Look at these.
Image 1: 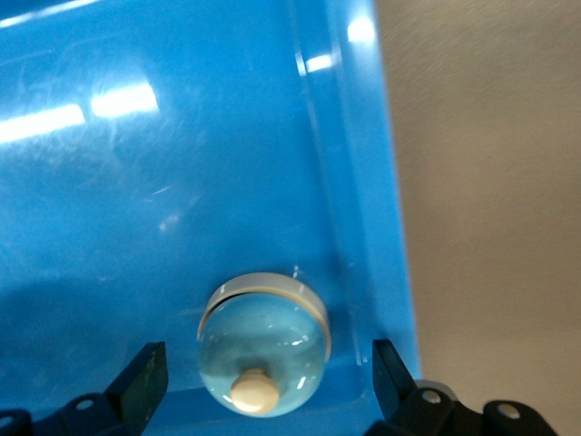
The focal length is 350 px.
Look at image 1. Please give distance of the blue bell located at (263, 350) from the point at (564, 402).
Approximately 0.172m.
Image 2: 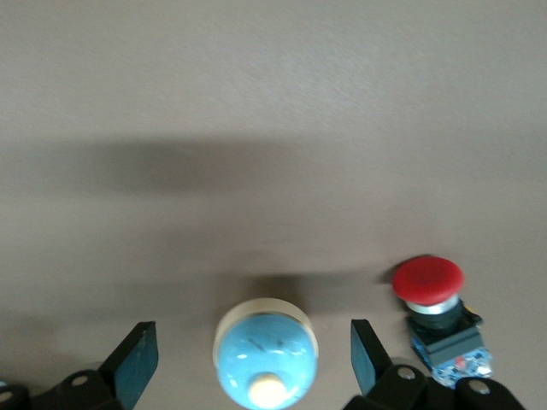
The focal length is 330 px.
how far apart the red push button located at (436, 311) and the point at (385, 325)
Approximately 0.042m.
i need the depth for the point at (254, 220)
Approximately 0.192m.
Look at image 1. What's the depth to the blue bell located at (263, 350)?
Approximately 0.144m.
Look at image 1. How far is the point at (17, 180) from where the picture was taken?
Approximately 0.158m.
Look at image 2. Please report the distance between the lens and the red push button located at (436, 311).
Approximately 0.182m.
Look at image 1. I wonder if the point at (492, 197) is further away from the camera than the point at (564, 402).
No.
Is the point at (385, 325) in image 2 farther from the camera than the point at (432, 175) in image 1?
Yes.
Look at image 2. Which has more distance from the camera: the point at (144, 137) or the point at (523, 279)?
The point at (523, 279).
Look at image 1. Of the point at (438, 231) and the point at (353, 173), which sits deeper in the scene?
The point at (438, 231).
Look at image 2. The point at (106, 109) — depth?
Approximately 0.172m.
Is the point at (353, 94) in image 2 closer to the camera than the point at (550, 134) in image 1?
No.
